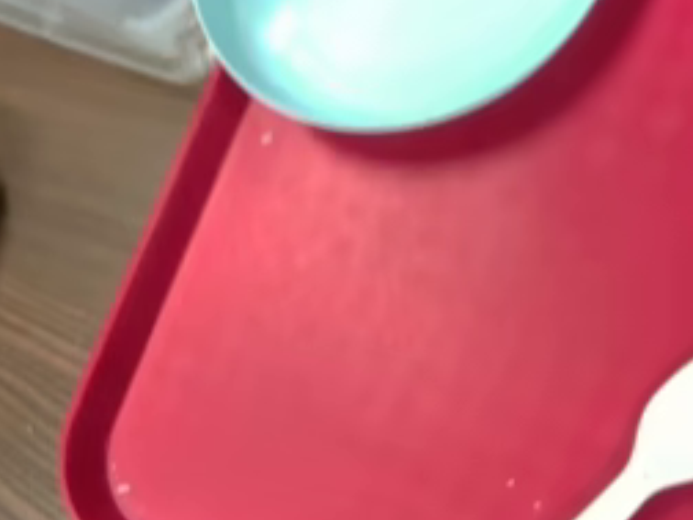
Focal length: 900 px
[INFO] closer to camera (the spot at (x=213, y=180) vs the spot at (x=466, y=210)): spot at (x=466, y=210)
[INFO] the spot at (x=26, y=273) → the spot at (x=213, y=180) length (millimeters): 114
[INFO] nearest to cam (the spot at (x=460, y=34)|the spot at (x=26, y=273)): spot at (x=460, y=34)
[INFO] Euclidean distance the spot at (x=204, y=116) to the spot at (x=460, y=34) (millimeters): 119
[INFO] range to the spot at (x=433, y=218) (millimeters): 356
[INFO] estimated depth of the spot at (x=147, y=370) (millimeters): 401
[INFO] 3D dist the spot at (x=433, y=218) to the spot at (x=466, y=210) (millimeters): 14
[INFO] the spot at (x=204, y=116) distance to camera (millimeters): 404
